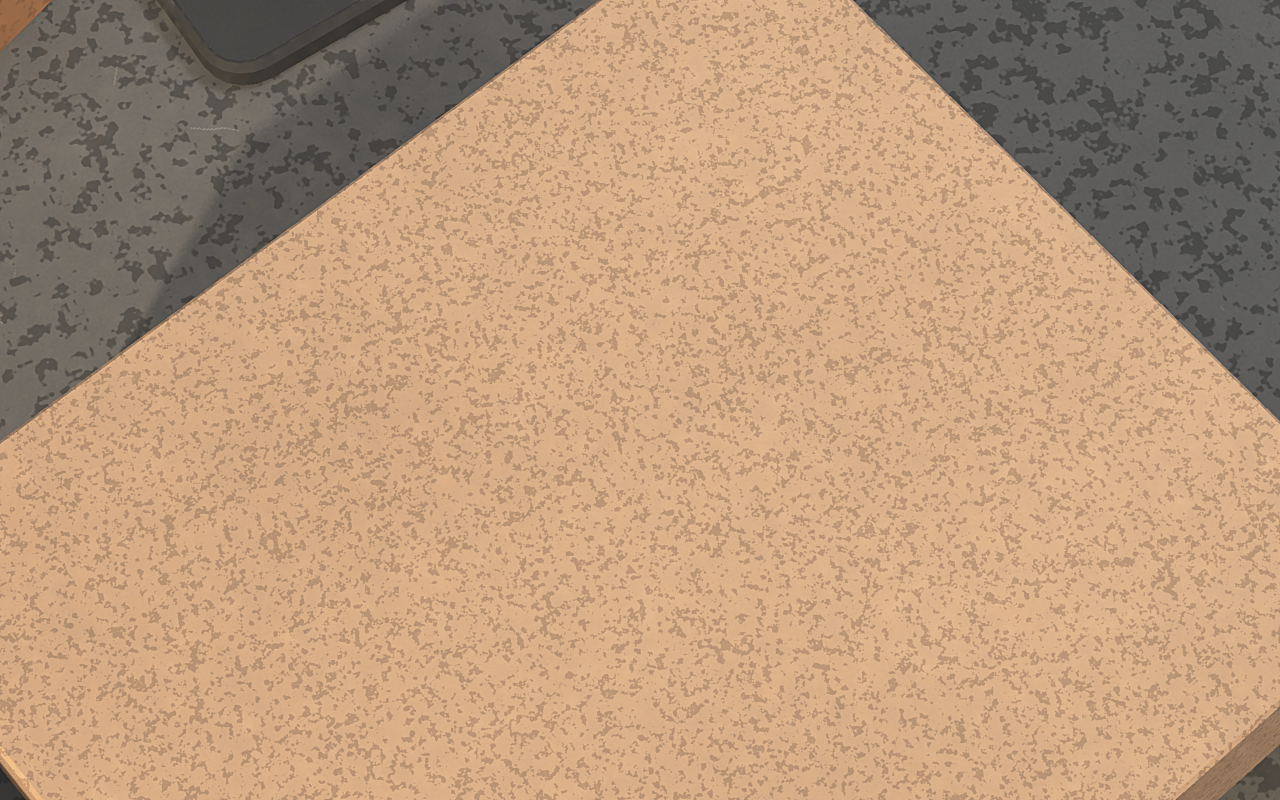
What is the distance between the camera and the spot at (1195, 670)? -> 48cm
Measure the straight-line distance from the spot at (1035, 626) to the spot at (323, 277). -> 14cm
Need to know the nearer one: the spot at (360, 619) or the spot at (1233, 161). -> the spot at (360, 619)
